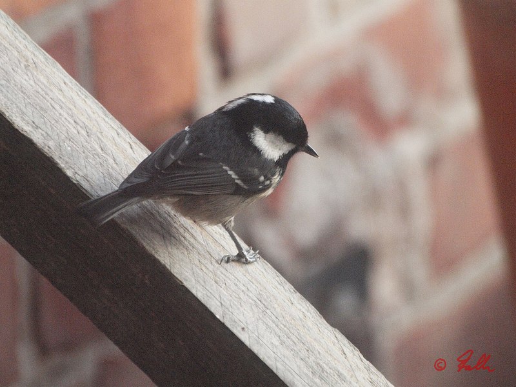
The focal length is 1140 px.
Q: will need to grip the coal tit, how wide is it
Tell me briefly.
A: The coal tit is roughly 2.3 inches across.
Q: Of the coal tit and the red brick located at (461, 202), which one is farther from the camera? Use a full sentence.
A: For the red brick located at (461, 202) versus the coal tit, the deeper object is the red brick.
